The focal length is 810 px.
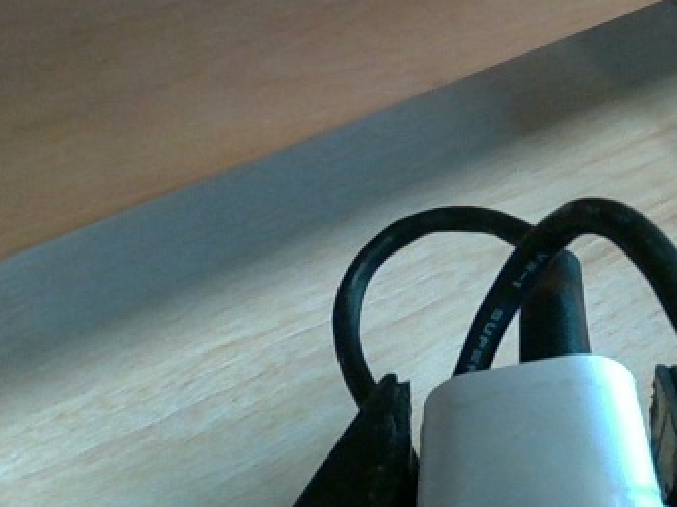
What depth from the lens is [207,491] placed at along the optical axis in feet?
0.809

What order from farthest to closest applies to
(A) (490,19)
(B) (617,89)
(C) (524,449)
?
(B) (617,89) > (A) (490,19) > (C) (524,449)

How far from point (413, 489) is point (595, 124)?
0.295 meters

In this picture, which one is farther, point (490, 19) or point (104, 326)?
point (104, 326)

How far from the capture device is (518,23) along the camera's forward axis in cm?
17.9

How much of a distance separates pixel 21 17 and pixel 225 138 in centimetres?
5.2

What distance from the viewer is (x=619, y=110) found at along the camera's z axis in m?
0.353

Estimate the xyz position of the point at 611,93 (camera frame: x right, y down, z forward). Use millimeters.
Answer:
(125, -74, 358)

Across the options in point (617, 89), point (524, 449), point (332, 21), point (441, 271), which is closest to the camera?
point (524, 449)

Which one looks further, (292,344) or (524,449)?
(292,344)

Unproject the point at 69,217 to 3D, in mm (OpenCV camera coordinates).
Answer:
(-46, -6, 148)

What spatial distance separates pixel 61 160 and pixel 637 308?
0.746 feet

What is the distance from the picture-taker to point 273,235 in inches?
11.69

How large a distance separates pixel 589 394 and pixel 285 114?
0.098 meters

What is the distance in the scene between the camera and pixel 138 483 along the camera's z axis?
0.810 feet

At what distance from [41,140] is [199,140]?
0.029 metres

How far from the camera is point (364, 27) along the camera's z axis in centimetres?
15.1

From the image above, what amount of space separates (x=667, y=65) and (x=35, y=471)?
1.024 feet

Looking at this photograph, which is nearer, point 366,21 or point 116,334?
point 366,21

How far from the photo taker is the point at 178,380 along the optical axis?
10.35 inches

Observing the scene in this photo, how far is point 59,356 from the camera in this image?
0.264 meters

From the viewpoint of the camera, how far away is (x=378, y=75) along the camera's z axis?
167 mm

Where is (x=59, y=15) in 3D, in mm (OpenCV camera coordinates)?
(-36, -31, 111)
